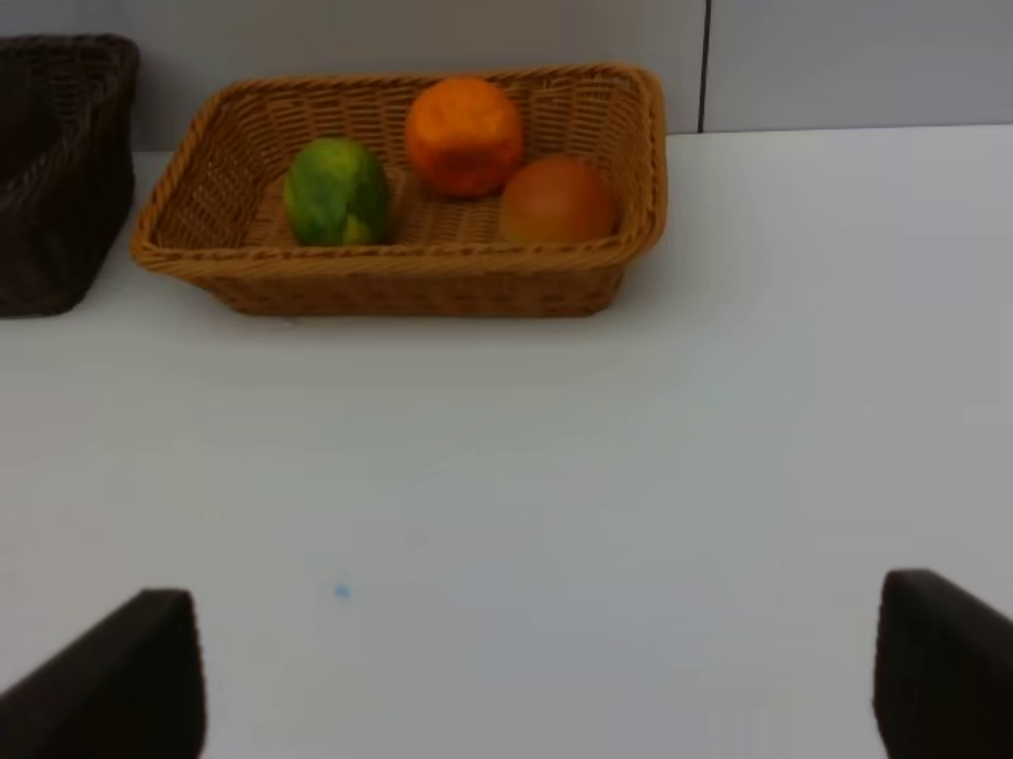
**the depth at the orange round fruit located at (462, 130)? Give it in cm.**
56.7

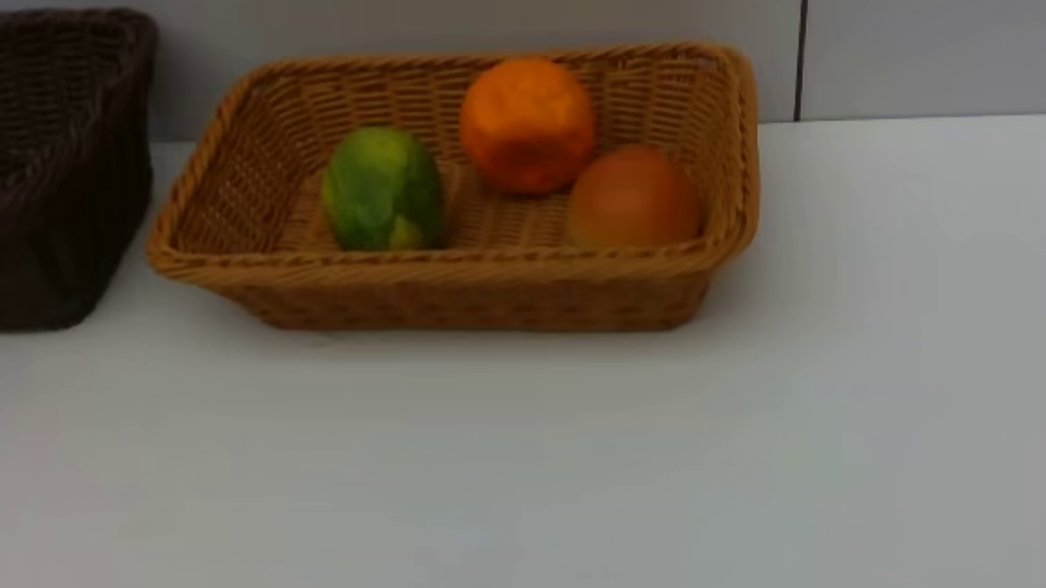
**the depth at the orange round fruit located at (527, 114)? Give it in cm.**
56.7

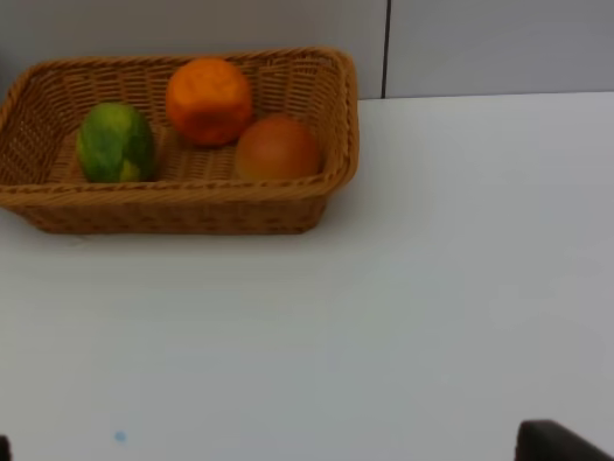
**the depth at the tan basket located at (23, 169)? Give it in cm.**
57.8

